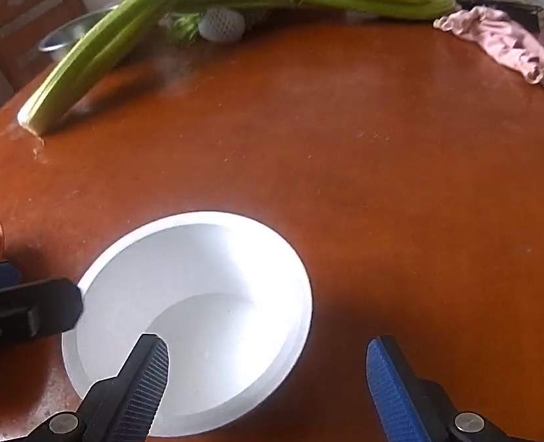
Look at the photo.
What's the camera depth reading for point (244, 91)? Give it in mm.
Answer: 391
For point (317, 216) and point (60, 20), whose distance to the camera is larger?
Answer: point (60, 20)
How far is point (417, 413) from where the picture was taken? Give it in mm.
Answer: 73
